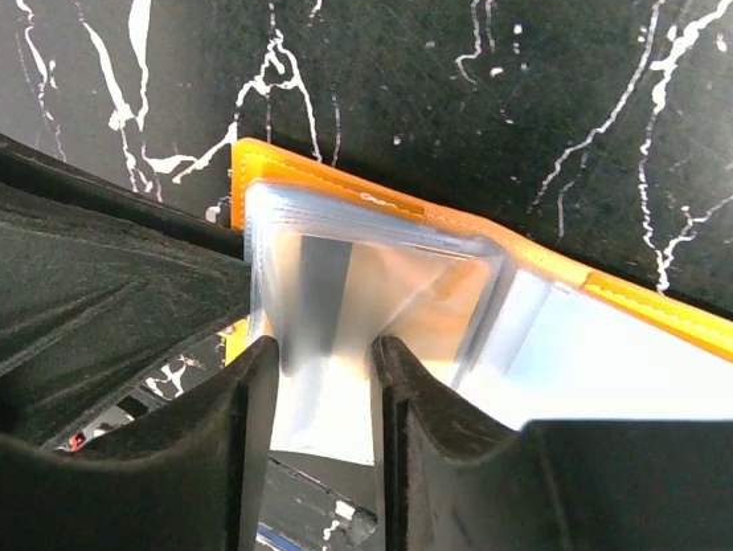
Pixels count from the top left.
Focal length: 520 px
| depth excess of pixel x=179, y=371 over pixel x=557, y=162 (centimeters) | 11.1 |
| lens-to-pixel x=629, y=400 distance (centimeters) | 13.8 |
| pixel x=592, y=315 depth estimate (centimeters) | 12.9 |
| pixel x=586, y=229 distance from lens (centimeters) | 12.5 |
| range to pixel x=81, y=325 (centimeters) | 11.5 |
| viewer distance to pixel x=617, y=405 (centimeters) | 14.0 |
